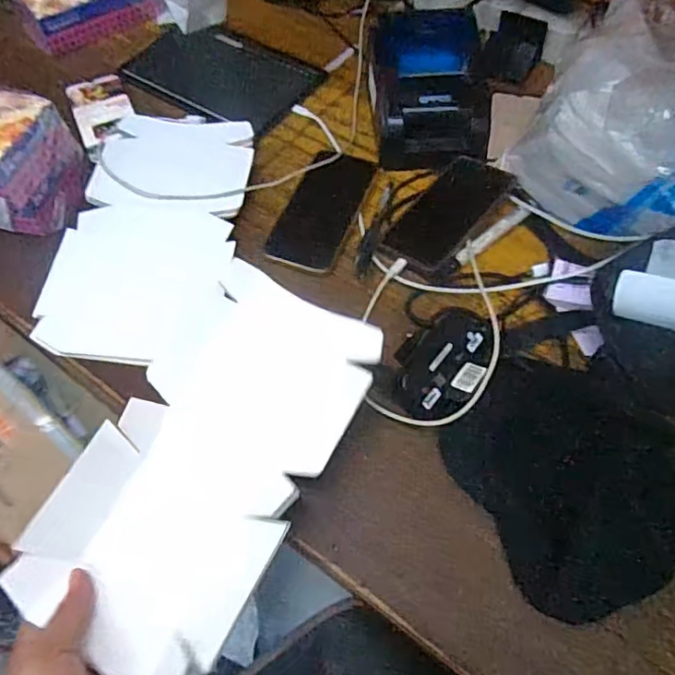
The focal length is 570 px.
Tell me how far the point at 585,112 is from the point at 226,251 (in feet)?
1.15

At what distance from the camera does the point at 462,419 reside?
0.50m

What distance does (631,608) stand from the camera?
429 mm

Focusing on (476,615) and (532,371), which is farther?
(532,371)

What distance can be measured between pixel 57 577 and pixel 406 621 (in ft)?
0.86

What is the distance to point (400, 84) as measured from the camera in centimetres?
64.2

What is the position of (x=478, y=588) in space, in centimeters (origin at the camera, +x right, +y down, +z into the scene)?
(11.0, 19.6, 44.5)

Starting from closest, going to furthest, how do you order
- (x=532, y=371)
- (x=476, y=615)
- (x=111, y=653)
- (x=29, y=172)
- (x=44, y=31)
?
(x=111, y=653) < (x=476, y=615) < (x=532, y=371) < (x=29, y=172) < (x=44, y=31)

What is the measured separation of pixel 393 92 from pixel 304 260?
0.715 ft

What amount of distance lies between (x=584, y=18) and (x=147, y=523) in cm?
76.4

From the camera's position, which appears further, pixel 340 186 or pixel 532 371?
pixel 340 186

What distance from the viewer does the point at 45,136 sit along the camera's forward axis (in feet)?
1.93

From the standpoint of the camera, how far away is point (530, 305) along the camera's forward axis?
58.2 cm

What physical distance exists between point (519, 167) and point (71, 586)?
577 millimetres

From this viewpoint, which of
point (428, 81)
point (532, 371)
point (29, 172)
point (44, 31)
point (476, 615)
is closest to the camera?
point (476, 615)

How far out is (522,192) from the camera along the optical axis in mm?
641

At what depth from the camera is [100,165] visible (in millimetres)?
656

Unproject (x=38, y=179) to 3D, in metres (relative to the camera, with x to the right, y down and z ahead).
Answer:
(-0.315, -0.167, 0.589)

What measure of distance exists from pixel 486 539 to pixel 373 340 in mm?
186

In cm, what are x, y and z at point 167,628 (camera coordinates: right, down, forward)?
(-12.2, 20.9, 40.1)

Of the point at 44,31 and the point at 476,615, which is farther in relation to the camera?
the point at 44,31

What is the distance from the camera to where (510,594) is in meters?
0.44

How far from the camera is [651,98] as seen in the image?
15.74 inches
